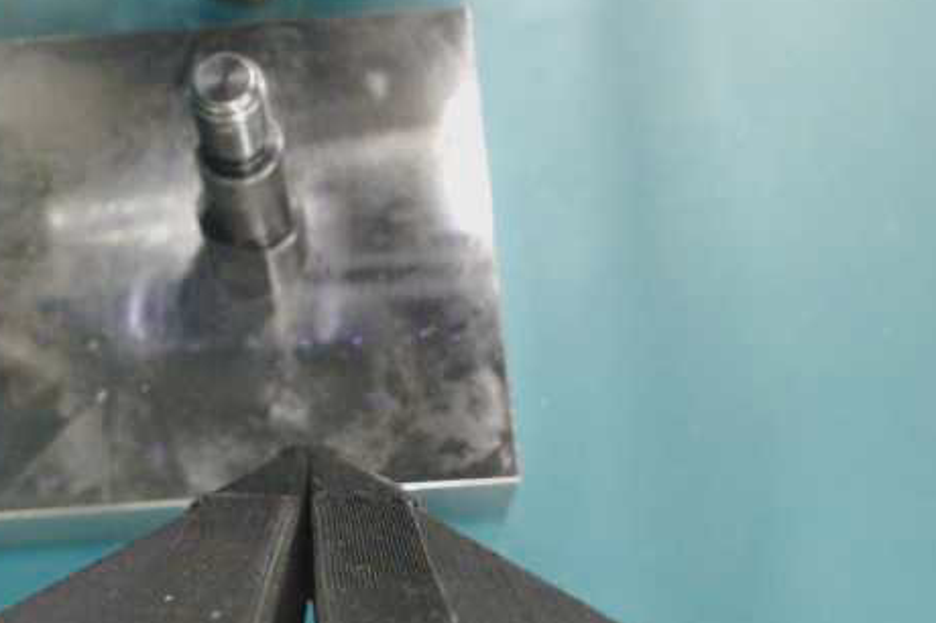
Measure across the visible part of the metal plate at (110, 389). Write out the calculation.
True span ≈ 10.0 cm
Opposite edges: (82, 39), (116, 534)
Span in the image = √((116 - 82)² + (534 - 39)²) = 496 px
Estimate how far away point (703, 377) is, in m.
0.254
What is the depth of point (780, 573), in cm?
24.1
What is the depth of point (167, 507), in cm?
23.0
